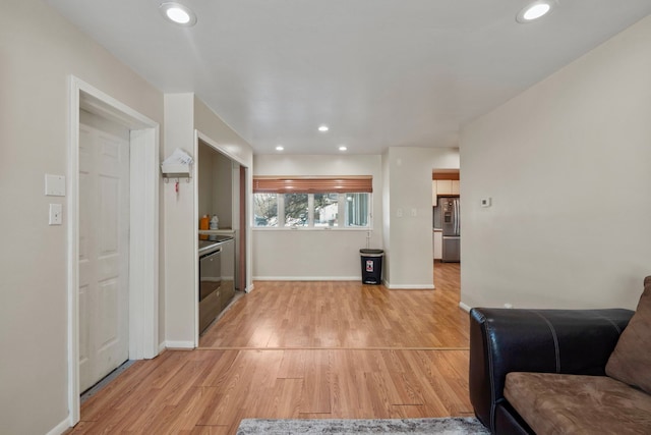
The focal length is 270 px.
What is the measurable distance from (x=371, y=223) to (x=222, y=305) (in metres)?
2.94

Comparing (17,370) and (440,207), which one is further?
(440,207)

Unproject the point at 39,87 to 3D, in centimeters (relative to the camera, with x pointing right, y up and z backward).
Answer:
(-148, 68, -140)

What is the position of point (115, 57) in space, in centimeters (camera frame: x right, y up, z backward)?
(-150, 114, -192)

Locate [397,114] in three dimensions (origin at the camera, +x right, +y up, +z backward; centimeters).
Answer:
(81, 116, -305)

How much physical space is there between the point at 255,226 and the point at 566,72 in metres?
4.58

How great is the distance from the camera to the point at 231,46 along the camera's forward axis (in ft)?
5.90

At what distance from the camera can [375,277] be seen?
4.79 metres

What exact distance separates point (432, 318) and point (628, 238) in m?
2.02

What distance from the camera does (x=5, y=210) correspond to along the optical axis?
1.25m

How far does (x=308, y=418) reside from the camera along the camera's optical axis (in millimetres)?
1632

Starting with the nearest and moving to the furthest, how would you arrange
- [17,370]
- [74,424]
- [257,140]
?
[17,370], [74,424], [257,140]

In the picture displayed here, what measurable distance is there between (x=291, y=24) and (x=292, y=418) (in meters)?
2.35

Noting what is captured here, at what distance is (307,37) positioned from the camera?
67.2 inches

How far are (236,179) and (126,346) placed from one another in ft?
9.03

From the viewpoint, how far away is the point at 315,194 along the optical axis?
515cm

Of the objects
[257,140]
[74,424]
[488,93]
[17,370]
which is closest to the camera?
[17,370]

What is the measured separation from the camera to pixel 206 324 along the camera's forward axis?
2965mm

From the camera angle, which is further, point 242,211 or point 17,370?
point 242,211

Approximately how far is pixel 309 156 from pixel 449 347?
149 inches

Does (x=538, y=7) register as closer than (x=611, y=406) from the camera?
No

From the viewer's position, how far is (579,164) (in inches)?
77.1

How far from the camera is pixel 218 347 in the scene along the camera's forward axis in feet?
8.33
